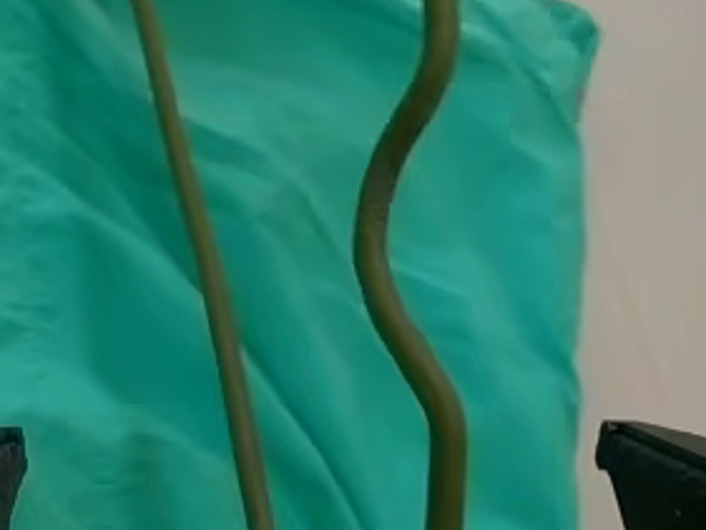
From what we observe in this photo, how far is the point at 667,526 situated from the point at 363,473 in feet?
0.41

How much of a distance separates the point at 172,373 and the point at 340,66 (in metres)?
0.12

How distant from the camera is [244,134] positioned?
0.24 metres

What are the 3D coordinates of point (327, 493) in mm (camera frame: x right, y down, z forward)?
(-5, 48, 205)

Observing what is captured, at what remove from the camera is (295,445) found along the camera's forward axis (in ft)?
0.67

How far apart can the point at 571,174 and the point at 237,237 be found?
14.6cm

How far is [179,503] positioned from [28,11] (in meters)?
0.12

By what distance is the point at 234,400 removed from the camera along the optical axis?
0.20 m

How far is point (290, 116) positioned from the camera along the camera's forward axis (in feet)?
0.84

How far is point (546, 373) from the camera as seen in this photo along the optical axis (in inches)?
11.17

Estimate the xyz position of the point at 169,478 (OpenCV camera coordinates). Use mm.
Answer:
(-34, 40, 182)

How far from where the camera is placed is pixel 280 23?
278mm

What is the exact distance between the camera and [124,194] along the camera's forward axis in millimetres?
215

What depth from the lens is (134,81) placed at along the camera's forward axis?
0.23 meters

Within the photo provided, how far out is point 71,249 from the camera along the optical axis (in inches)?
7.79

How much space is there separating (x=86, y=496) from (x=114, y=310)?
42mm

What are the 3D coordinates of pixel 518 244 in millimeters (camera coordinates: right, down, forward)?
(48, -5, 301)

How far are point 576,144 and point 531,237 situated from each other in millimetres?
50
